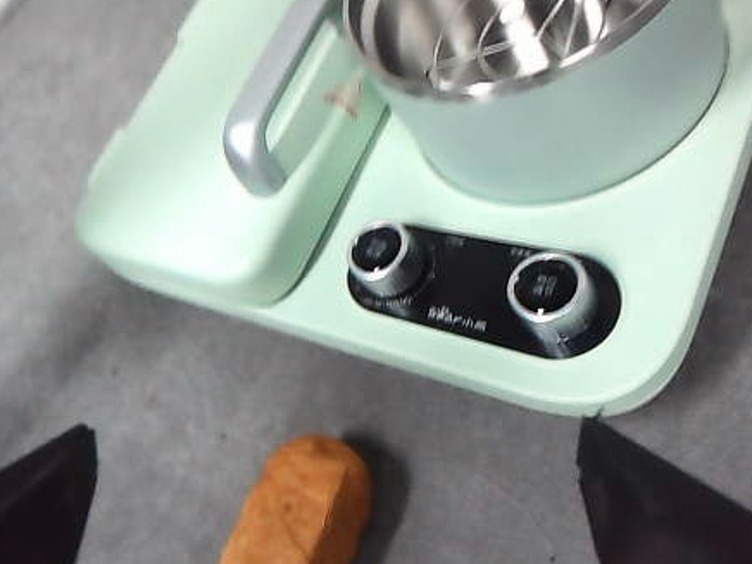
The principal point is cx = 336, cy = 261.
**Compute the offset of the chrome handle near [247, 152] from the fingertips (where they meet when closed) in the camera frame, x right, y down, z forward, in metres.**
(-0.045, -0.084, 0.262)

**Roughly where is the potato relative to the camera, in metres? Use x right, y down, z forward for the axes and give x, y, z.**
(-0.021, 0.129, 0.349)

